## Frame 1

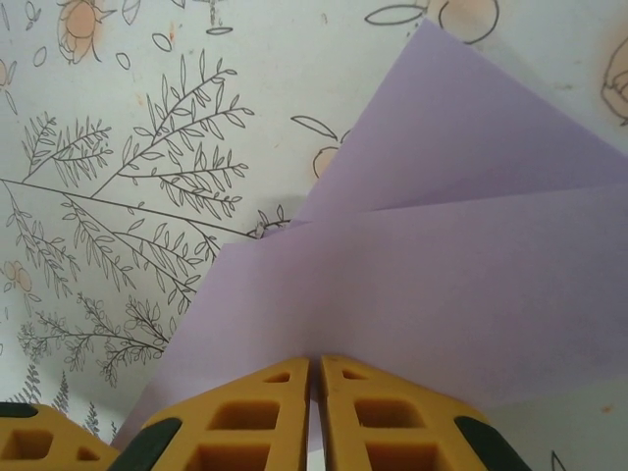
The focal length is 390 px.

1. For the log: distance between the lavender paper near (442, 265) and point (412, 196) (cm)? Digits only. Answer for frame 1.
1.4
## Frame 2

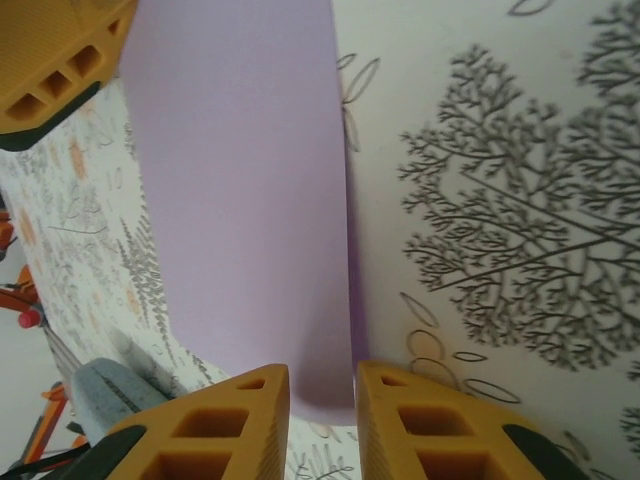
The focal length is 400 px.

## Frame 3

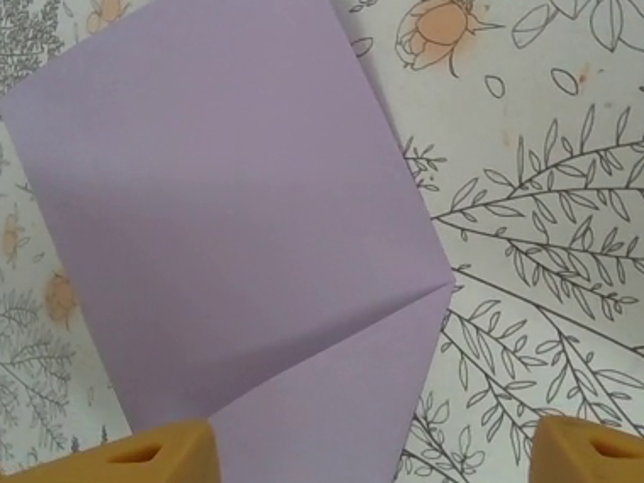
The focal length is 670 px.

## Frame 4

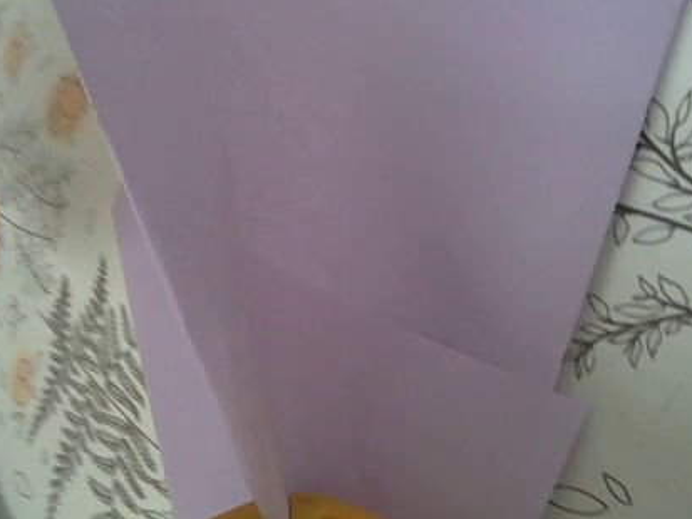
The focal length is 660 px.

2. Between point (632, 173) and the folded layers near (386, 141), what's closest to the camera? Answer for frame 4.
point (632, 173)
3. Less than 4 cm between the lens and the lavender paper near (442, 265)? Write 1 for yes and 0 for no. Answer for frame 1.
0
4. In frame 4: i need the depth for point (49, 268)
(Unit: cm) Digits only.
18.2
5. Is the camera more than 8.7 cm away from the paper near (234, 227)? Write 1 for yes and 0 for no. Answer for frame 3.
1
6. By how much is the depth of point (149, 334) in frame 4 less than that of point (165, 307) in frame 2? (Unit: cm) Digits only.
3.2
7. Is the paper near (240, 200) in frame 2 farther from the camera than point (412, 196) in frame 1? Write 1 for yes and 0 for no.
1
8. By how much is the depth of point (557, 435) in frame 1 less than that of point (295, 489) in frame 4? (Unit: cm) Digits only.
3.0
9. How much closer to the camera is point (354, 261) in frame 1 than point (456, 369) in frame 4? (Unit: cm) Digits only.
2.2
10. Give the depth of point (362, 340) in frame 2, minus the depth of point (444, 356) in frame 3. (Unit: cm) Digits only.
-5.6
